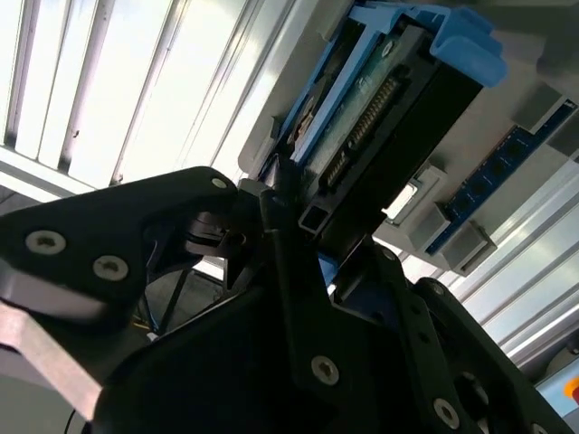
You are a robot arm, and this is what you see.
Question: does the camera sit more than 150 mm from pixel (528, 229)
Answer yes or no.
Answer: yes

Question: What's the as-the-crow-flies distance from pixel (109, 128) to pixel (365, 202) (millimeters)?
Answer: 227 mm

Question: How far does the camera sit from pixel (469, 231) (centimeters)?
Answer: 28.5 cm

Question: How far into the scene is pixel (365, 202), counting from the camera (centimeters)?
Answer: 10.8 cm

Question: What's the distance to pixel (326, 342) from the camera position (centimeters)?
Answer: 7.1 cm

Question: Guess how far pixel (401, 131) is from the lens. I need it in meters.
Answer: 0.097 m

